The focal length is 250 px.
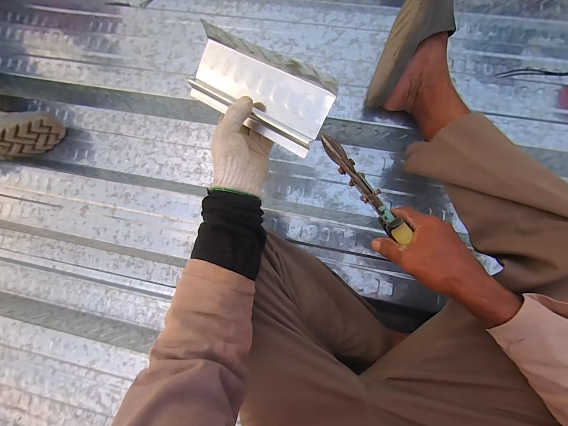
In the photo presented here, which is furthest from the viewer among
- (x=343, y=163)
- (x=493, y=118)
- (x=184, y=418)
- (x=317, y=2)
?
(x=317, y=2)

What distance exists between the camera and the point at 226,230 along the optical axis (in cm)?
31.6

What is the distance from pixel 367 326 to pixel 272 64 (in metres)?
0.438

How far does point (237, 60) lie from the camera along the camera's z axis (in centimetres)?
38.0

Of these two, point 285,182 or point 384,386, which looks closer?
point 384,386

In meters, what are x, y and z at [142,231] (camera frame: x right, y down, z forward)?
(-0.291, 0.037, 0.522)

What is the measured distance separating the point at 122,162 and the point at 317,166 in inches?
17.42

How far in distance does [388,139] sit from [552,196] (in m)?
0.265

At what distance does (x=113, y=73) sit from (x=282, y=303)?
0.588 m

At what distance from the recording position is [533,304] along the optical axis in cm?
25.4

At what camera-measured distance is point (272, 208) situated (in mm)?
507

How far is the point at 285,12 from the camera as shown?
1.875 feet

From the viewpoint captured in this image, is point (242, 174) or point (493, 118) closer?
point (242, 174)

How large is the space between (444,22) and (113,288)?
2.616 ft

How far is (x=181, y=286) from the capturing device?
11.88 inches

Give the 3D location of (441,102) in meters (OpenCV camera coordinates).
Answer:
(0.255, -0.179, 0.412)

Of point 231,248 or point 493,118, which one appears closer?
point 231,248

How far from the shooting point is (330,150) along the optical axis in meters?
0.353

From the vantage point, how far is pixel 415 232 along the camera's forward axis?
31.6cm

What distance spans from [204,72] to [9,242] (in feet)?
2.055

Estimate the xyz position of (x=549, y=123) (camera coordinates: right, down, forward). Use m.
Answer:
(0.469, -0.158, 0.450)

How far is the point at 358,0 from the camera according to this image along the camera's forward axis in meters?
0.546

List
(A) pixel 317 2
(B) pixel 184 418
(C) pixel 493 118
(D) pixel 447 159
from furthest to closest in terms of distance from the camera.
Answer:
(A) pixel 317 2, (C) pixel 493 118, (D) pixel 447 159, (B) pixel 184 418
